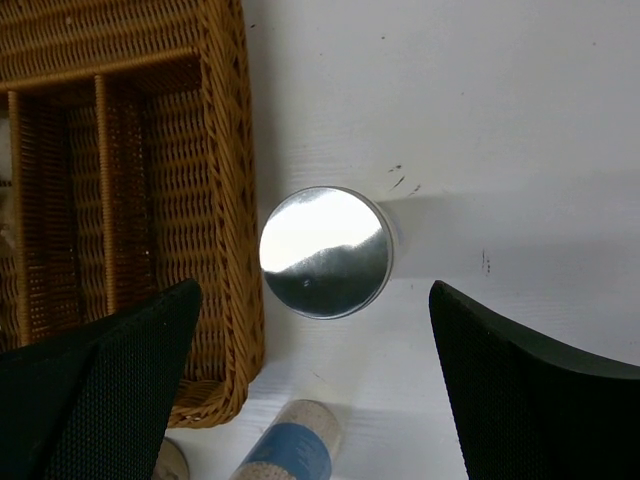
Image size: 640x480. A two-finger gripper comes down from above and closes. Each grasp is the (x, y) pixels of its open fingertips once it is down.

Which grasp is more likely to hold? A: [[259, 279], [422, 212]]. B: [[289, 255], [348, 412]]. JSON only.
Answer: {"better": "A", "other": "finger_hits_object"}

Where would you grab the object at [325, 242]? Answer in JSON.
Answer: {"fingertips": [[316, 172], [357, 327]]}

